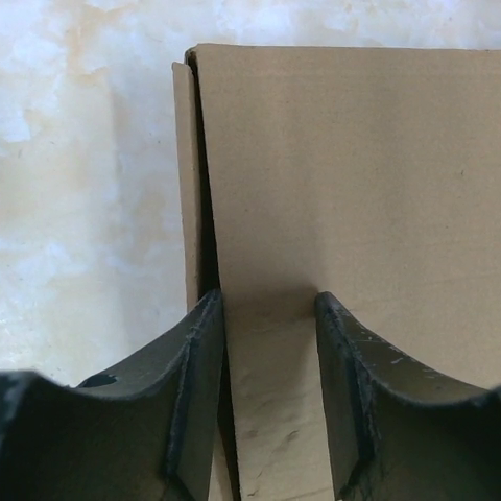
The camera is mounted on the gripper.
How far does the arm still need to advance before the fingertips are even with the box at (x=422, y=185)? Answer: 4.7 centimeters.
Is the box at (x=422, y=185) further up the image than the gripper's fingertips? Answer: Yes.
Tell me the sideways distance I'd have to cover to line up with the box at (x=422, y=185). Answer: Right 6.0 centimeters.
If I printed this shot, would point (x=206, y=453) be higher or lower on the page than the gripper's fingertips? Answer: Lower.
